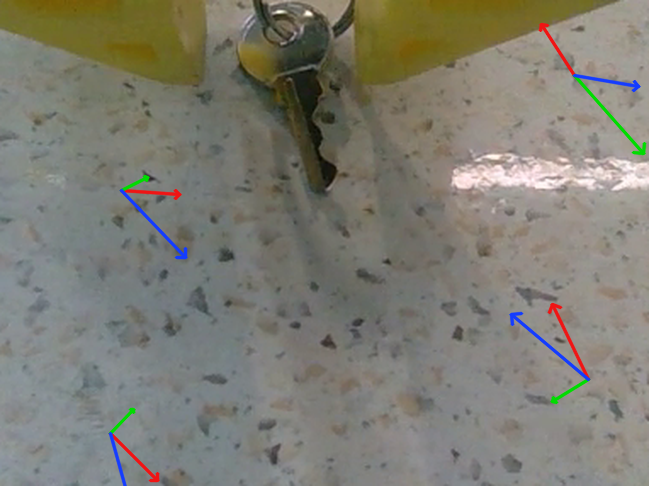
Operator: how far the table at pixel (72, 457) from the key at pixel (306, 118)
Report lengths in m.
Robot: 0.054 meters.
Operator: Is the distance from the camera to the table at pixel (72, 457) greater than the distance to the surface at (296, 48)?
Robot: No.
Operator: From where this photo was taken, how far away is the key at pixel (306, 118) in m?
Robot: 0.094 meters.
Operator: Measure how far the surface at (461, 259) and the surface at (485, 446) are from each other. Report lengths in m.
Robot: 0.025 meters.
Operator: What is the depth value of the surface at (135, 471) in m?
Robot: 0.077 meters.
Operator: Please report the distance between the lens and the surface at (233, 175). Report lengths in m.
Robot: 0.093 meters.
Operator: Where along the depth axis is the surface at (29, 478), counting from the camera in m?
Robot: 0.075 meters.
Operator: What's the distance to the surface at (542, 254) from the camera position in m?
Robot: 0.093 meters.
